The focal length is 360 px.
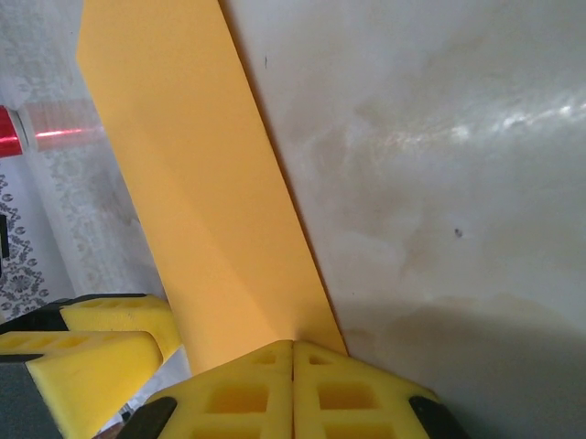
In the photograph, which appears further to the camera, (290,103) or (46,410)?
(46,410)

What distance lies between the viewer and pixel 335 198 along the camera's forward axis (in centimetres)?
6.9

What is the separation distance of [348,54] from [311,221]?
1.30 inches

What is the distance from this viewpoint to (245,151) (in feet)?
0.28

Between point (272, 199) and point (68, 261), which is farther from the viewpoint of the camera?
point (68, 261)

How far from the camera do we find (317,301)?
0.08 m

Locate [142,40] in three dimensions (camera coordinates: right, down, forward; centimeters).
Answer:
(-4.6, -5.6, 10.9)

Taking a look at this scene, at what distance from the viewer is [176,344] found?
0.17 meters

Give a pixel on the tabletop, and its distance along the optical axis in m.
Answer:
(476, 128), 0.046 m

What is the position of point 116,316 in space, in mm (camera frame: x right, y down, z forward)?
(-83, 44, 168)

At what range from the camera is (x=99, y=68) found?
14.6 cm

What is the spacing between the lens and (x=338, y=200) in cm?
6.8

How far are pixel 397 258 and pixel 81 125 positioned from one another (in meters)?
0.22

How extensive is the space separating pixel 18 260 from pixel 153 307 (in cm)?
60.7

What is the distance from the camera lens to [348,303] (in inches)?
2.95

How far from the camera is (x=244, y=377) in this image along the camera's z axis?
71mm

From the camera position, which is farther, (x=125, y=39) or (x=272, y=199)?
(x=125, y=39)

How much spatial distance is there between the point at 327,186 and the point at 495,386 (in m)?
0.04
